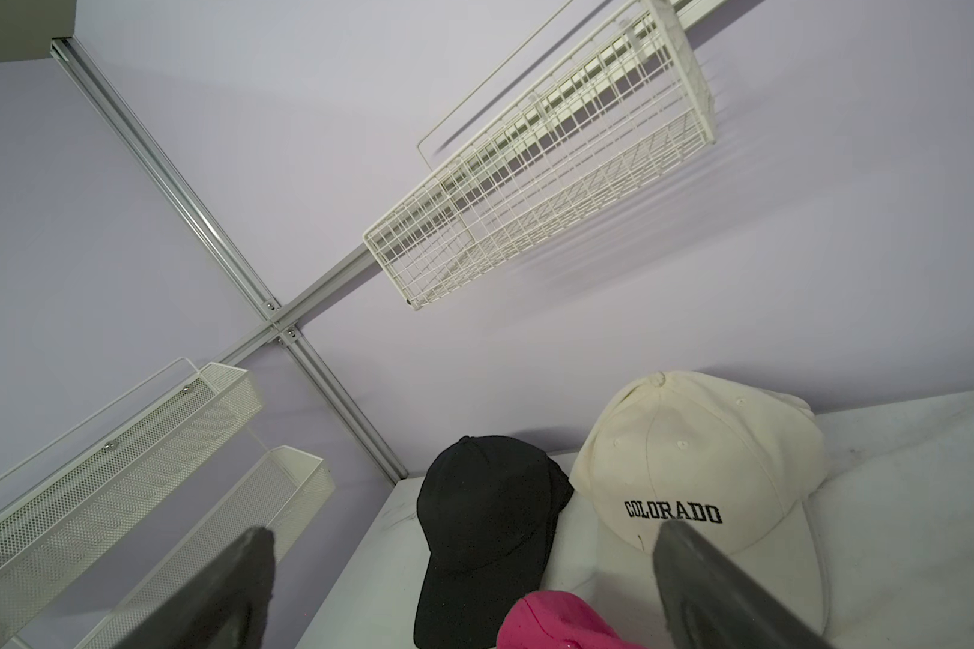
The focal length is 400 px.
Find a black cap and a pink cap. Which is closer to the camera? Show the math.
Black cap: pixel (493, 492), depth: about 46.3 cm
Pink cap: pixel (558, 642), depth: about 28.8 cm
Compare the depths: 28.8 < 46.3
Closer: pink cap
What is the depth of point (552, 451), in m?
0.650
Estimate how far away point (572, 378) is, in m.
0.564
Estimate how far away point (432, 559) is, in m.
0.537
